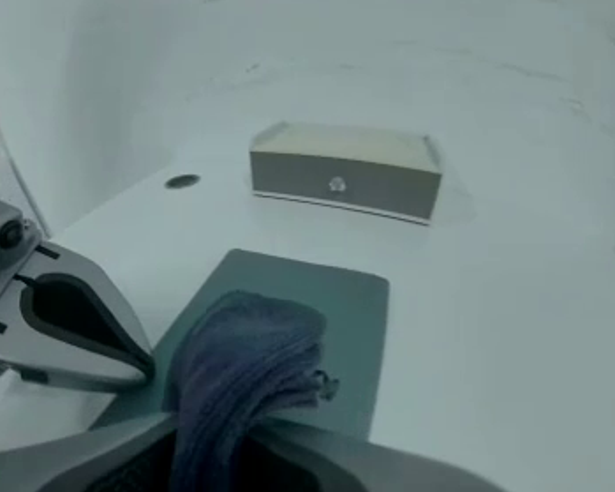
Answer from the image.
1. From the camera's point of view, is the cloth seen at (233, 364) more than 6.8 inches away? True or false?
false
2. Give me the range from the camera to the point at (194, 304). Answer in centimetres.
19.6 centimetres
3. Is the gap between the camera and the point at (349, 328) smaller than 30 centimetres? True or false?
true
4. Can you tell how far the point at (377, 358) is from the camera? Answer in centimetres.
17.2 centimetres
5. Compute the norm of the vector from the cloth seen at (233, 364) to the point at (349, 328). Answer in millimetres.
122 millimetres
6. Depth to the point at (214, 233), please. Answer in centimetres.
29.7 centimetres
